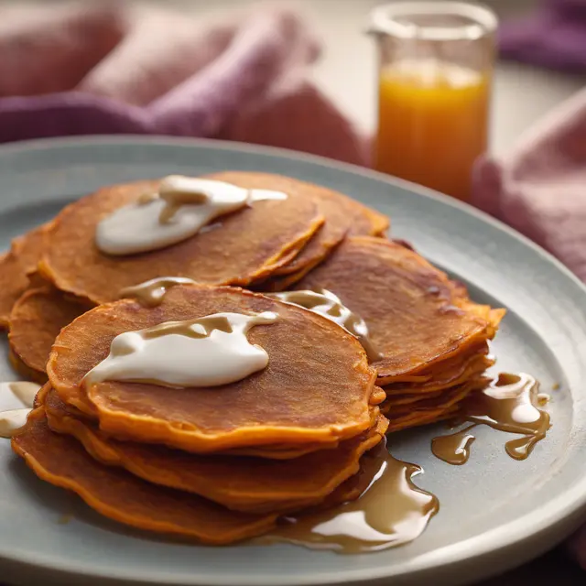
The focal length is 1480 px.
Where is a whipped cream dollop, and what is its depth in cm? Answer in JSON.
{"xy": [186, 352], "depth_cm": 46.2}
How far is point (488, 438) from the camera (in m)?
0.496
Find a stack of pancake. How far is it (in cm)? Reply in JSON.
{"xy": [208, 425], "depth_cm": 43.6}
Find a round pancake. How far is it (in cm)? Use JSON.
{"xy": [223, 470], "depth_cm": 43.8}
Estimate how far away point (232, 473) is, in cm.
43.7
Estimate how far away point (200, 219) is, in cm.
54.8
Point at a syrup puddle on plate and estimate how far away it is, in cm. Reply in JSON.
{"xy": [367, 512], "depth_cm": 44.8}
